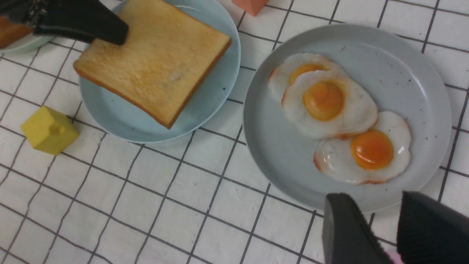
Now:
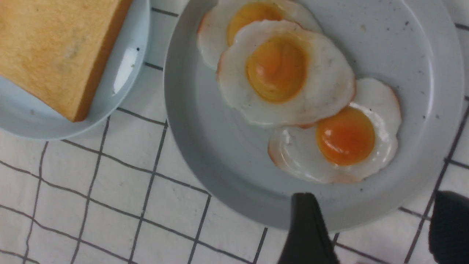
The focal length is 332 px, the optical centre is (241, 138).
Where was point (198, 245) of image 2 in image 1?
[252, 237]
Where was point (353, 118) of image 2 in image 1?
[377, 136]
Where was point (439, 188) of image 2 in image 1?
[445, 190]
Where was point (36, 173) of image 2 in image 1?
[124, 176]
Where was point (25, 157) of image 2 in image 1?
[118, 162]
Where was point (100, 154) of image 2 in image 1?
[181, 161]
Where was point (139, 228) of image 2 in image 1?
[203, 223]
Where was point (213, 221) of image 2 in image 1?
[267, 216]
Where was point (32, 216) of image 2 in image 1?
[110, 214]
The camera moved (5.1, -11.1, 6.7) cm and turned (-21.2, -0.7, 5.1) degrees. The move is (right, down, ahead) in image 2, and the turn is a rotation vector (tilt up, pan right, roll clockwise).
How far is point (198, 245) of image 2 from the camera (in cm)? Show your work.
In image 1: (252, 237)
Lens distortion: small
Corrected for the turn = (252, 237) rotated by (21.2, 0.7, -5.1) degrees = (259, 110)
Parallax in y = 110 - 245 = -135 px
Pixels from centre = 110 - 138 = -28 px
Depth = (focal length * move down - pixels from centre * move ahead) / parallax = (332 * (-11.1) - (-28) * 6.7) / (-135) = (-3685.2 - (-187.6)) / (-135) = -3497.6 / (-135) = 25.9 cm
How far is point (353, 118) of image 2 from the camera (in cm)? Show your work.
In image 1: (377, 136)
Lens distortion: small
Corrected for the turn = (377, 136) rotated by (21.2, 0.7, -5.1) degrees = (387, -7)
Parallax in y = -7 - 118 = -125 px
Pixels from centre = -7 - 138 = -145 px
Depth = (focal length * move down - pixels from centre * move ahead) / parallax = (332 * (-11.1) - (-145) * 6.7) / (-125) = (-3685.2 - (-971.5)) / (-125) = -2713.7 / (-125) = 21.7 cm
